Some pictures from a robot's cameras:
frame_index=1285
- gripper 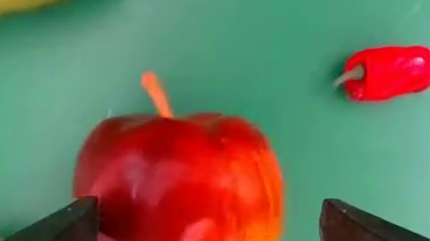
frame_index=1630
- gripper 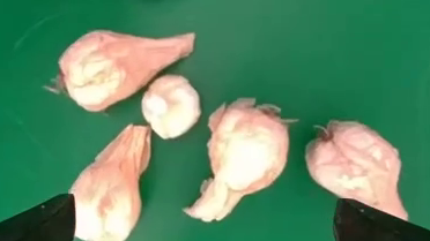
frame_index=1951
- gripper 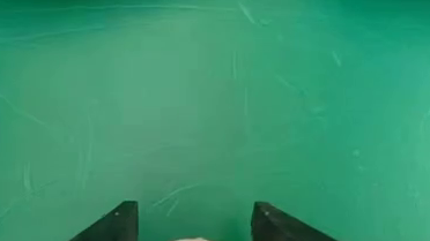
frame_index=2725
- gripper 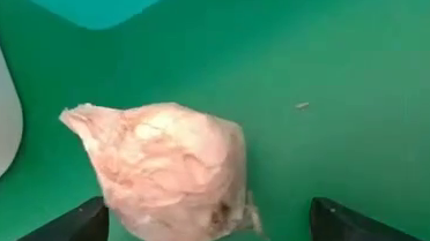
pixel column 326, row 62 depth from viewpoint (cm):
12.6
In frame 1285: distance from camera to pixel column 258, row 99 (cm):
18.8
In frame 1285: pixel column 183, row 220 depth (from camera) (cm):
10.9
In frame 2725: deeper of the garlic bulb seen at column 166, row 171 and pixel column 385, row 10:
pixel column 385, row 10
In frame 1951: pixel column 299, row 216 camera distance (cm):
13.1
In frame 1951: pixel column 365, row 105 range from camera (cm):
14.7
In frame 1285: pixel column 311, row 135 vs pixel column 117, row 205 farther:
pixel column 311, row 135
